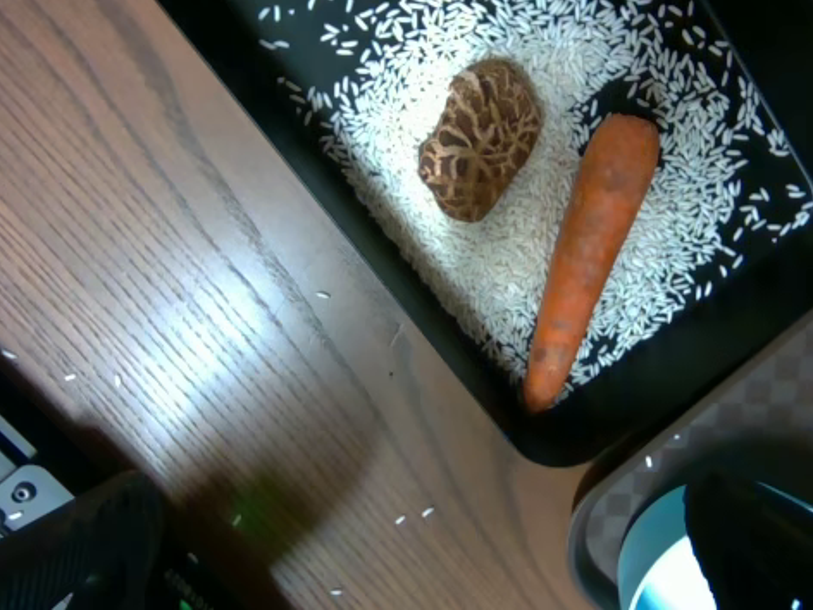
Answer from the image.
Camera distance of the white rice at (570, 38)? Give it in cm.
23.6 centimetres.
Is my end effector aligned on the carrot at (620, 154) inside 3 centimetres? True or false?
False.
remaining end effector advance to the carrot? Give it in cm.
15.3 centimetres.
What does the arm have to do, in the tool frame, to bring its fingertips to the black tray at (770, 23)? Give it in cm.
Right 13.7 centimetres, then up 7.5 centimetres, then forward 17.4 centimetres.
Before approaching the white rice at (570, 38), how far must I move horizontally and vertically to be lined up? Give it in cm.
Right 6.2 centimetres, then up 6.8 centimetres.
